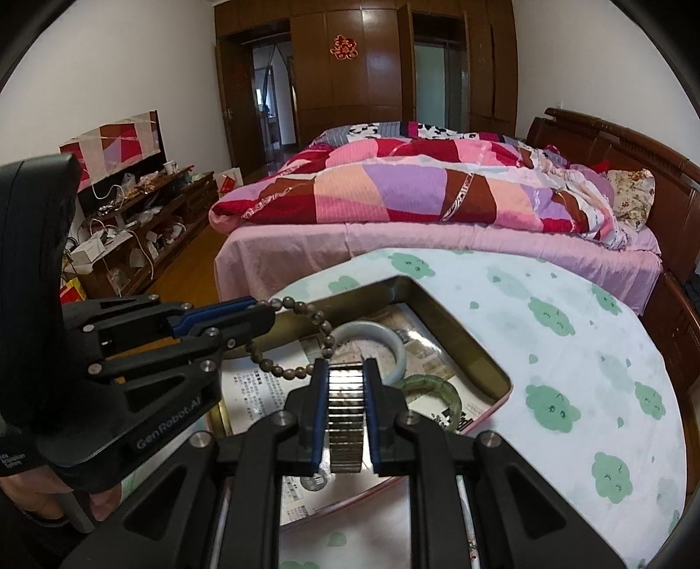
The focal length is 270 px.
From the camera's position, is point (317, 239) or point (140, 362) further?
point (317, 239)

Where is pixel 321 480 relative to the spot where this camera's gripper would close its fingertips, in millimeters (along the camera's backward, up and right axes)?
(-22, -86, -15)

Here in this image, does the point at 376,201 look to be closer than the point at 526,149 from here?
Yes

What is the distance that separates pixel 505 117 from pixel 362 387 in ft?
11.802

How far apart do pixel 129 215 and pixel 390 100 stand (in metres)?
2.779

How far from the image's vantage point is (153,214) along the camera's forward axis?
4.422ft

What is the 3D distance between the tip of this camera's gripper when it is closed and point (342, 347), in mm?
110

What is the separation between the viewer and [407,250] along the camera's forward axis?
356 millimetres

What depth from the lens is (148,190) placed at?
122.9cm

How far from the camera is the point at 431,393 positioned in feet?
0.657

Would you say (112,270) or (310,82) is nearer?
(112,270)

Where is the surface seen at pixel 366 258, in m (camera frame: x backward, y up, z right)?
(-0.339, 0.052, 0.032)

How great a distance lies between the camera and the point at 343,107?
2465 mm

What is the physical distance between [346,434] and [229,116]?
11.686 ft

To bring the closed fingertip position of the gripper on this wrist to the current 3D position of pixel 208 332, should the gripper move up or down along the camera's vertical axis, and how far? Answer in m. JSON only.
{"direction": "up", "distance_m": 0.020}

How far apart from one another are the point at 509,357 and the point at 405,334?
10.7 cm

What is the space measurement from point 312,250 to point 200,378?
26.85 inches

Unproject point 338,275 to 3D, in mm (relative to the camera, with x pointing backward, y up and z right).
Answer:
(-313, 27, -4)

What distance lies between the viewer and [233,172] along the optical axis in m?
2.605

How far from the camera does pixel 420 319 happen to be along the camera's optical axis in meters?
0.252

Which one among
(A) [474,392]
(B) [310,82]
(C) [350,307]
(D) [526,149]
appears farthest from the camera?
(B) [310,82]

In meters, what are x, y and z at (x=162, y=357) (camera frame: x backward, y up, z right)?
(-0.091, -0.024, -0.074)

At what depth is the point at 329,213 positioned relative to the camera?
0.739 m

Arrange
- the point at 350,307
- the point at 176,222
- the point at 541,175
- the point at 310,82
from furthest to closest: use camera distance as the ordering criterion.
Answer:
the point at 310,82 → the point at 176,222 → the point at 541,175 → the point at 350,307

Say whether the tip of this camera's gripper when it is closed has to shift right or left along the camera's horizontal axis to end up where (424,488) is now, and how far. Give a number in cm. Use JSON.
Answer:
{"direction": "right", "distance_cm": 1.7}

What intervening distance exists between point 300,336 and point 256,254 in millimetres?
602

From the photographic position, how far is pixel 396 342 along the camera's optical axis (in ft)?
0.737
